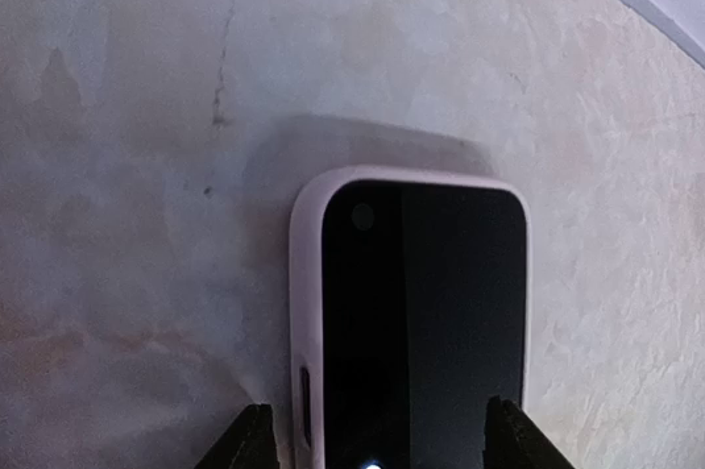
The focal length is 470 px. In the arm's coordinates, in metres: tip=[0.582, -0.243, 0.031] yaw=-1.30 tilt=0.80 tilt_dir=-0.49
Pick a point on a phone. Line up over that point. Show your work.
Phone: at (409, 260)
Going straight down, the gripper lands at: (369, 419)
Gap right in the image: about 0.011 m
Gap up in the image: about 0.036 m
Image right, in the arm's axes = (cos(yaw), sin(yaw)) = (cos(-1.30), sin(-1.30)) = (0.267, -0.964)
Image up, in the arm's axes = (-sin(yaw), cos(yaw)) = (0.964, 0.267)
Move = gap right * image right + gap up * image up = 0.011 * (0.267, -0.964) + 0.036 * (0.964, 0.267) = (0.038, -0.001) m
Goal = tip + move = (0.582, -0.243) + (0.038, -0.001) = (0.620, -0.244) m
Distance to move = sqrt(0.038^2 + (-0.001)^2) = 0.038 m
Already lined up (within 0.02 m)? 0.038 >= 0.02, so no
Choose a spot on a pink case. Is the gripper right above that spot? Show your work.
Pink case: at (310, 207)
Going straight down, the gripper lands at: (369, 419)
Gap right in the image: about -0.011 m
Gap up in the image: about 0.049 m
Image right, in the arm's axes = (cos(yaw), sin(yaw)) = (cos(-1.30), sin(-1.30)) = (0.267, -0.964)
Image up, in the arm's axes = (-sin(yaw), cos(yaw)) = (0.964, 0.267)
Move = gap right * image right + gap up * image up = -0.011 * (0.267, -0.964) + 0.049 * (0.964, 0.267) = (0.044, 0.024) m
Goal = tip + move = (0.582, -0.243) + (0.044, 0.024) = (0.626, -0.219) m
Distance to move = sqrt(0.044^2 + 0.024^2) = 0.050 m
Lined up (within 0.02 m)? 0.050 >= 0.02, so no
